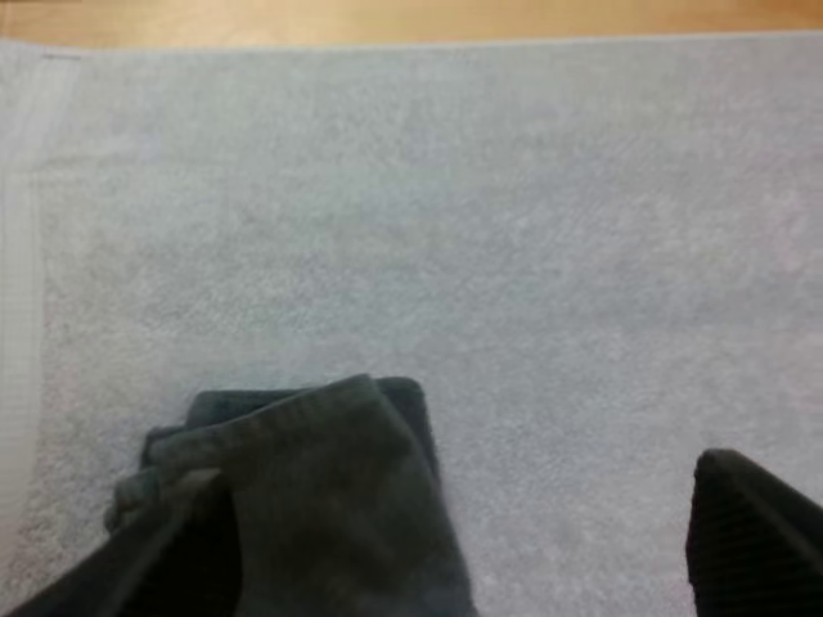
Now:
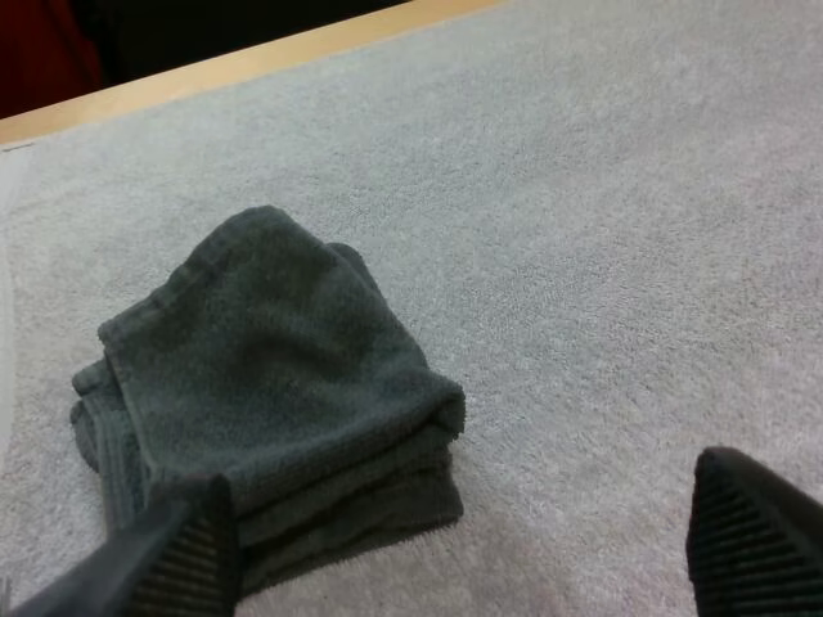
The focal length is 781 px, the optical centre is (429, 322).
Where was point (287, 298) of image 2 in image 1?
[351, 484]
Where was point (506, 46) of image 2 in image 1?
[621, 109]
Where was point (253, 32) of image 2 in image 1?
out of view
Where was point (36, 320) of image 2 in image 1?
[68, 331]
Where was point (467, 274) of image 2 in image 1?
[519, 421]
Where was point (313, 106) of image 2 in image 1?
[400, 120]
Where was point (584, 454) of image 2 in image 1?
out of view
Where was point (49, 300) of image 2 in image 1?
[84, 307]
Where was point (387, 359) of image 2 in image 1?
[436, 581]
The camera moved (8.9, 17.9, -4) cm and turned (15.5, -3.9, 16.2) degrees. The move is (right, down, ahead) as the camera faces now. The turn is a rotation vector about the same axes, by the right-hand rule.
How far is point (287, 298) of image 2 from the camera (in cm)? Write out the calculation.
Same point in image 1: (351, 484)
Lens distortion: small
Corrected for the turn = (351, 484) rotated by (-15.5, 3.9, -16.2) degrees = (484, 730)
Disparity in y = 730 - 298 = 432 px
Pixels from centre = 730 - 322 = 408 px
Depth = (focal length * move down - pixels from centre * move ahead) / disparity = (781 * 17.9 - 408 * (-4)) / 432 = (13979.9 - (-1632)) / 432 = 15611.9 / 432 = 36.1 cm
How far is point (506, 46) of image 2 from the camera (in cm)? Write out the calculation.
Same point in image 1: (621, 109)
Lens distortion: small
Corrected for the turn = (621, 109) rotated by (-15.5, 3.9, -16.2) degrees = (632, 270)
Disparity in y = 270 - 46 = 224 px
Pixels from centre = 270 - 322 = -52 px
Depth = (focal length * move down - pixels from centre * move ahead) / disparity = (781 * 17.9 - (-52) * (-4)) / 224 = (13979.9 - 208) / 224 = 13771.9 / 224 = 61.5 cm
